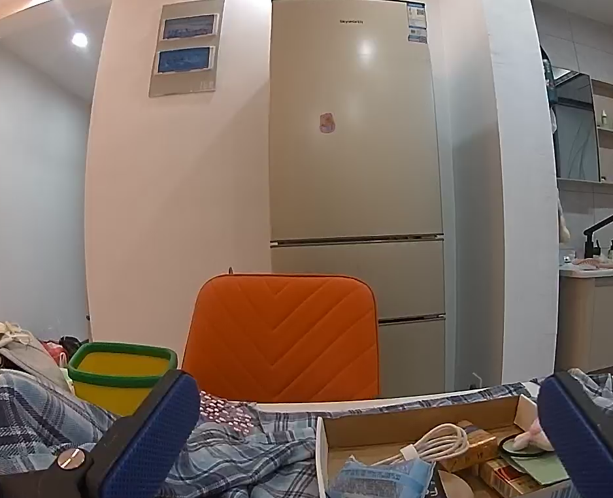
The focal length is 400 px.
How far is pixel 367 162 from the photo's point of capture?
1.178 m

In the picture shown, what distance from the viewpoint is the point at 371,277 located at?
1.179m

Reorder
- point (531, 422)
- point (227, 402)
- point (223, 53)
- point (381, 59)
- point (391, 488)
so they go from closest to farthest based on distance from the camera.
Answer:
point (391, 488)
point (531, 422)
point (227, 402)
point (381, 59)
point (223, 53)

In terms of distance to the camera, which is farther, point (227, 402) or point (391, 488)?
point (227, 402)

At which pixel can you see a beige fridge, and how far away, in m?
(355,187), 1.178 m

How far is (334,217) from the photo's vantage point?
1.177 m

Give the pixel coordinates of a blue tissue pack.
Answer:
(378, 484)

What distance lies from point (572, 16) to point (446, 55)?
0.993 meters

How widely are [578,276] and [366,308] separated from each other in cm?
116.2

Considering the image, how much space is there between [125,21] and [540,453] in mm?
2262

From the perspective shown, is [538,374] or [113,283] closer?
[538,374]

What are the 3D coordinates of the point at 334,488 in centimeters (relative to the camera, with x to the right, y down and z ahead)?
(1.5, 18.0, 26.4)

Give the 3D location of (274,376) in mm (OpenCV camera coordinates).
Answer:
(-58, 212, 651)

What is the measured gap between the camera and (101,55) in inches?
66.04

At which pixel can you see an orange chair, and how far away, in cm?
[283,337], 65.9 cm

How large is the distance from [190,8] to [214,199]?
99.1 centimetres

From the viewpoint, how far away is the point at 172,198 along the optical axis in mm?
1678

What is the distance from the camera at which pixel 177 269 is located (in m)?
1.681

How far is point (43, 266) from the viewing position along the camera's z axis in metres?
2.767

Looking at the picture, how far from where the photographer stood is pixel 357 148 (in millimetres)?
1178
